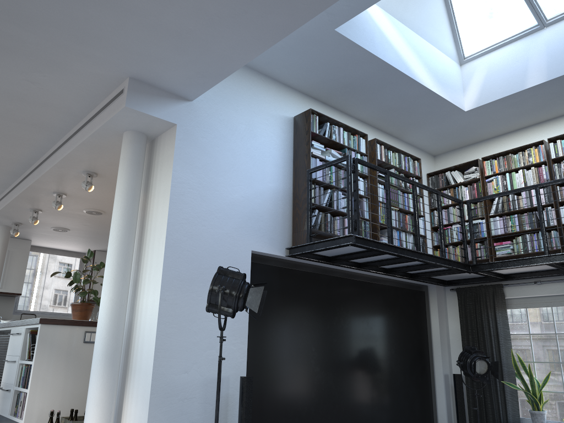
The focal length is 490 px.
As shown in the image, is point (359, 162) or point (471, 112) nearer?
point (359, 162)

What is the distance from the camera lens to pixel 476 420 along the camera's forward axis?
21.0 feet

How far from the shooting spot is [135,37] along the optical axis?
3968 millimetres

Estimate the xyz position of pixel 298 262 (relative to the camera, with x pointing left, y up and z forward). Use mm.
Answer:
(-185, -810, 5563)

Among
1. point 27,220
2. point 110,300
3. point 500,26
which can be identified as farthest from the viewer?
point 27,220

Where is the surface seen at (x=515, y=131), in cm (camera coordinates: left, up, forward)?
(-334, 87, 698)

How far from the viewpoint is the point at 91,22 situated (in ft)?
12.4

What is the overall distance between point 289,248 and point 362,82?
7.17 feet

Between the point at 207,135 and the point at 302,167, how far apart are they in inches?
46.6

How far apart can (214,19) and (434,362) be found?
18.2 ft

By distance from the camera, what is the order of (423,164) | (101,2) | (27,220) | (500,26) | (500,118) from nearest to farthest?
1. (101,2)
2. (500,26)
3. (500,118)
4. (423,164)
5. (27,220)

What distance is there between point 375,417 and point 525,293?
254cm

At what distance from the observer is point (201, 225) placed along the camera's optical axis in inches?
185

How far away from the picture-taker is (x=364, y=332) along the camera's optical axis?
19.8ft

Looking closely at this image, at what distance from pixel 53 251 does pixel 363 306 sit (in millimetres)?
7609

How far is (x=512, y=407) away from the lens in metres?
6.08

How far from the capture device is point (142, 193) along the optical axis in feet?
16.5

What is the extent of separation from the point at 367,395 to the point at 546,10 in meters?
5.05

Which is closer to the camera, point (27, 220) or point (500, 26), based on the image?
point (500, 26)

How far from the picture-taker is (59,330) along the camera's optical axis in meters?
5.19

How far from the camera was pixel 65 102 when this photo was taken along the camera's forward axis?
503cm

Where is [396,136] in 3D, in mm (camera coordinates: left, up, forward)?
(-1696, 825, 7242)

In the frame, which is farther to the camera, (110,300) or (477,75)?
(477,75)
